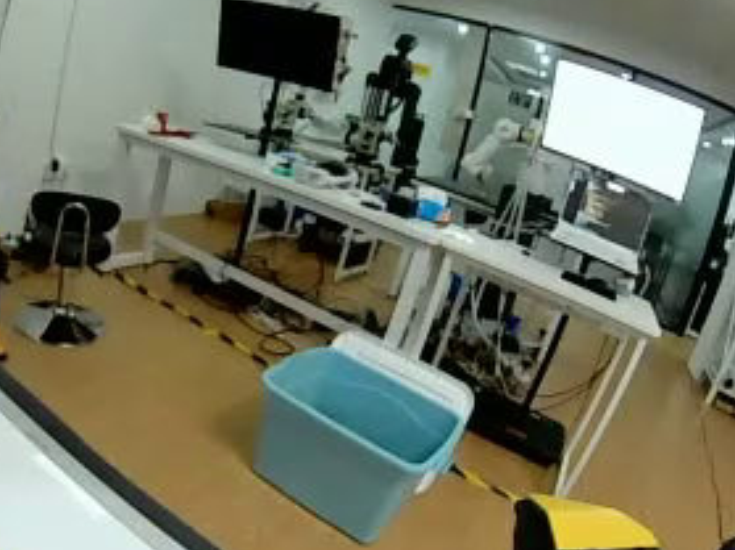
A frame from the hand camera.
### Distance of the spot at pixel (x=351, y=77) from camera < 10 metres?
yes

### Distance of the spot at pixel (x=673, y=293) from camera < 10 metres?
yes

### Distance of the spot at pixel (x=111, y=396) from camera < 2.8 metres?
yes

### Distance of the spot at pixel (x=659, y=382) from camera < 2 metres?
no

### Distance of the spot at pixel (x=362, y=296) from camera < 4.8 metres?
yes

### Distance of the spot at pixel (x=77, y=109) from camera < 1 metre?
no

